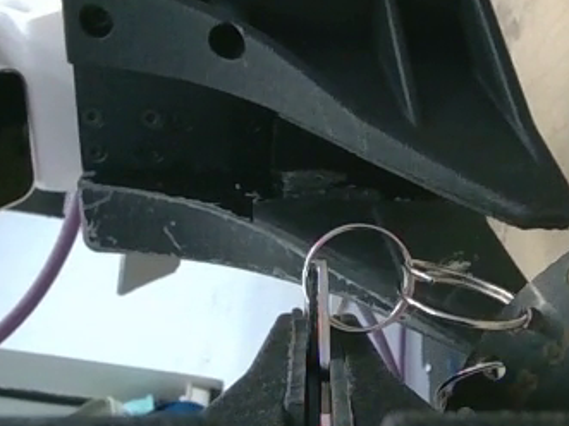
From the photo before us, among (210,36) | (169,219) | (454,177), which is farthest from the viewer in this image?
(169,219)

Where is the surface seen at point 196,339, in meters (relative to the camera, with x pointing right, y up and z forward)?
(-0.344, -0.497, 3.039)

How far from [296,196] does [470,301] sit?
0.054m

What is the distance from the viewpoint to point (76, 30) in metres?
0.172

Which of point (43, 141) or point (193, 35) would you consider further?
point (43, 141)

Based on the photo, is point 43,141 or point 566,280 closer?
point 566,280

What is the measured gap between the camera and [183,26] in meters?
0.163

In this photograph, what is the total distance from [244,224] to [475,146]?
64 mm

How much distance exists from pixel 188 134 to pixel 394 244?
64 mm

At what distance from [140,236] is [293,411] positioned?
0.122m

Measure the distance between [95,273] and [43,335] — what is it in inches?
12.26

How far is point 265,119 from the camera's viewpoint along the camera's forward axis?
0.638 feet

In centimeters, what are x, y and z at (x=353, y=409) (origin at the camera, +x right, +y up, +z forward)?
(0.8, -2.2, 8.6)

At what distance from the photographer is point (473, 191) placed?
0.434ft

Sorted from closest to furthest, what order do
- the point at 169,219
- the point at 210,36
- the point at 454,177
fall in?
the point at 454,177 → the point at 210,36 → the point at 169,219

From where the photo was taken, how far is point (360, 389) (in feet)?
0.306

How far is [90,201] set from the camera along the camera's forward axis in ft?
0.652

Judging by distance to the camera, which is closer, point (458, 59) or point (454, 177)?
point (454, 177)

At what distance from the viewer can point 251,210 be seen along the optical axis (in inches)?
7.33

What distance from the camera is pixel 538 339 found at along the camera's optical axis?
0.466 ft

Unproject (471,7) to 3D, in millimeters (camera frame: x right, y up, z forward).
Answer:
(45, 49, 174)

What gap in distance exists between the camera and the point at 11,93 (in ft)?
0.654

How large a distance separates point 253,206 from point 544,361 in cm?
7.8
